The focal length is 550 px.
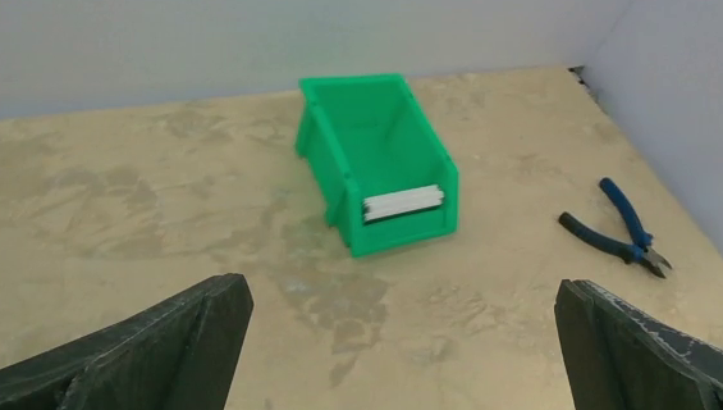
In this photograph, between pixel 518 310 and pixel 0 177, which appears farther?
pixel 518 310

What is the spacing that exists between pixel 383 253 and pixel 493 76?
0.376 meters

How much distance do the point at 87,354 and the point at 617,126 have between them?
85.8 cm

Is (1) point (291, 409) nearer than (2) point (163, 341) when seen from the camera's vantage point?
No

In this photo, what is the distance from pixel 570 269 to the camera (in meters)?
0.619

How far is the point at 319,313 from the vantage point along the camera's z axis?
0.506m

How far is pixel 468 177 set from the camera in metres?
0.660

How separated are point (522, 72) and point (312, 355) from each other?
0.559 m

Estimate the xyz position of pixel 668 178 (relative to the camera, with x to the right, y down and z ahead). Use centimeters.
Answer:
(48.0, -4.1, 81.0)

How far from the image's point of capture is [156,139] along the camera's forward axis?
0.572 metres

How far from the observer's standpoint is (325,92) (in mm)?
574

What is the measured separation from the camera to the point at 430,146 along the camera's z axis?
0.566 metres

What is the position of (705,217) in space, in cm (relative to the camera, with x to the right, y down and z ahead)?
(51.3, 1.8, 76.6)

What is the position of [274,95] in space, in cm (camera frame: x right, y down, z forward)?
(-9.8, -12.6, 65.0)

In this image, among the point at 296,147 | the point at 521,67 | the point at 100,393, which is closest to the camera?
the point at 100,393

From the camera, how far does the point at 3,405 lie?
0.072m

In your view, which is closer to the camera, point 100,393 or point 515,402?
point 100,393

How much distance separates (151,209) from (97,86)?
13.6cm

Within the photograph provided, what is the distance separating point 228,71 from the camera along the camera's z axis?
0.606 meters

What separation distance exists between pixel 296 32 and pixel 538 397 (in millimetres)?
447

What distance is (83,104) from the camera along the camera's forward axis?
0.567 meters

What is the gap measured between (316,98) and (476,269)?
243 millimetres

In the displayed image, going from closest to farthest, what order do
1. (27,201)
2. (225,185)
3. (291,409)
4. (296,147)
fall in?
(291,409) → (27,201) → (225,185) → (296,147)
